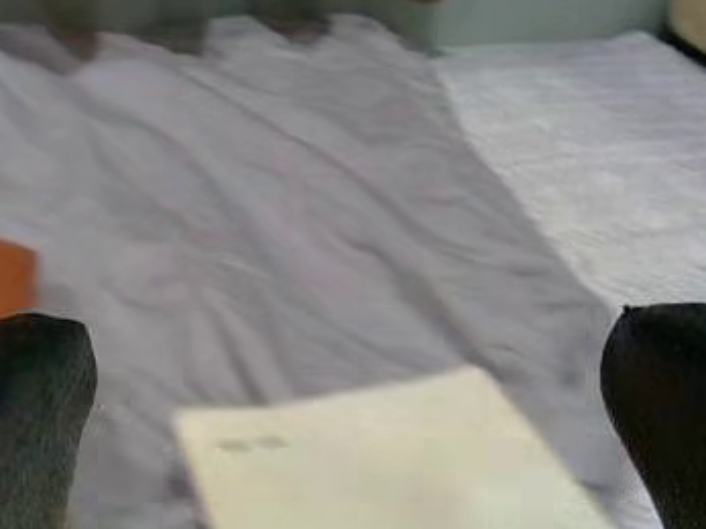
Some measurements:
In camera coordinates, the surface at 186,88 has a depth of 86 centimeters.
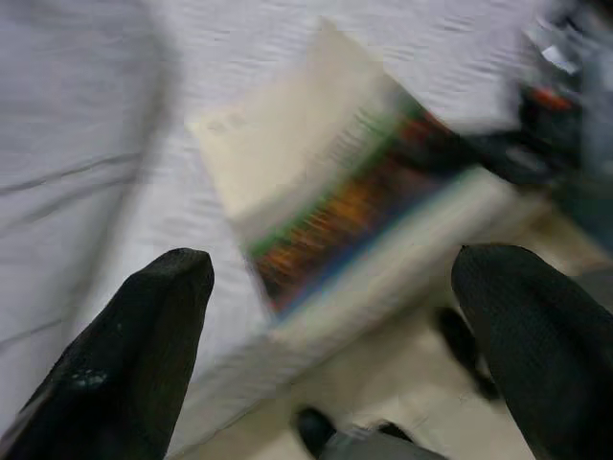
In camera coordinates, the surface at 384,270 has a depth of 38 centimeters.
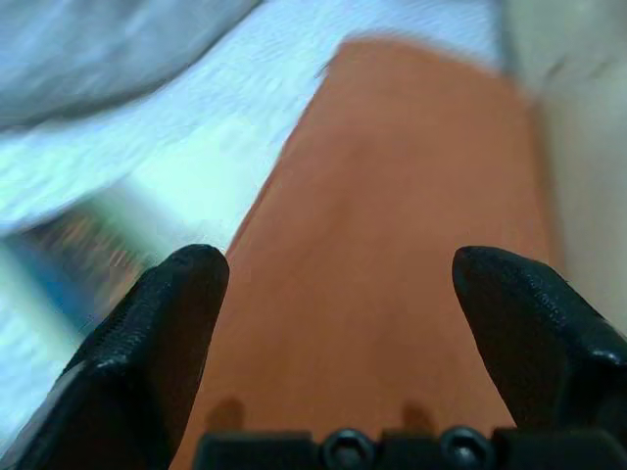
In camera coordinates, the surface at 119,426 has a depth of 6 centimeters.
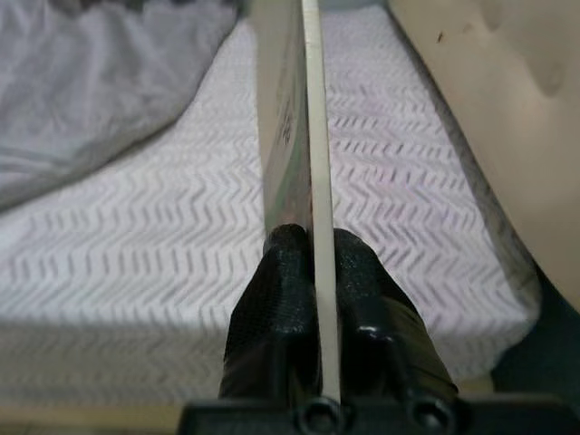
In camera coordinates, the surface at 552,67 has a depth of 34 centimeters.
